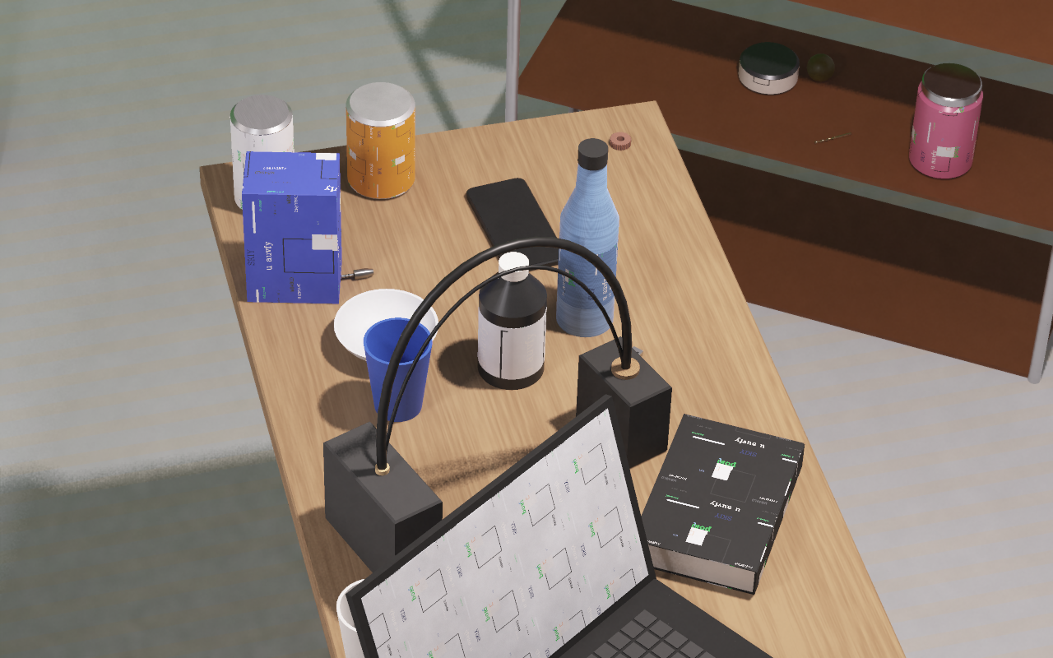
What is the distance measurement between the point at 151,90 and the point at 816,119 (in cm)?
109.6

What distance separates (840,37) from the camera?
5.017 metres

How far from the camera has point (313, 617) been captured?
409.4 cm

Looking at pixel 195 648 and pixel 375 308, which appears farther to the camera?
pixel 195 648

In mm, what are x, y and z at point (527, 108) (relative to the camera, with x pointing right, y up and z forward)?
(2, 343, 4868)

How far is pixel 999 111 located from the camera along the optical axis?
14.572 ft

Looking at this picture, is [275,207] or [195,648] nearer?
[275,207]

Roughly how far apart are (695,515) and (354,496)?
1.090 ft

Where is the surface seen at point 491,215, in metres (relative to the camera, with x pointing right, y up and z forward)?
(-0.038, 0.123, 3.379)

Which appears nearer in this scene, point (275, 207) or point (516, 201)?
point (275, 207)

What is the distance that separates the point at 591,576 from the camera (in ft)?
9.604

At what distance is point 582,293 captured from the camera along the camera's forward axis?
321.2cm

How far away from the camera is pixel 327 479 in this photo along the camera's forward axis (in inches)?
118.62

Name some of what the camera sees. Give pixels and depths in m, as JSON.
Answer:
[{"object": "box", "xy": [292, 227], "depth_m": 3.209}, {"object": "cup", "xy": [379, 358], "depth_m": 3.155}]

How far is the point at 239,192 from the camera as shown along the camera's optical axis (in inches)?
132.52

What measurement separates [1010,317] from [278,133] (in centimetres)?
157.4

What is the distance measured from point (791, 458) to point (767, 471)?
1.24 inches

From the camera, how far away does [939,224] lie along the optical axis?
184.33 inches
